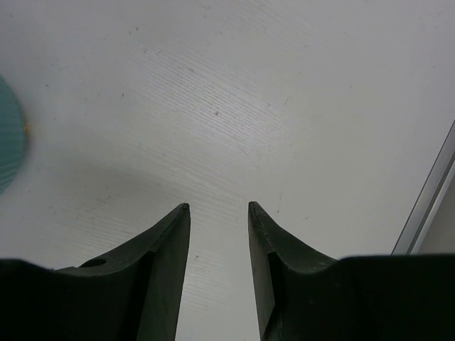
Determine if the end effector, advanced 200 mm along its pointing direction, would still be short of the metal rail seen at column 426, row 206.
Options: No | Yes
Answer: No
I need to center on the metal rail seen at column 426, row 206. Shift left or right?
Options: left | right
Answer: right
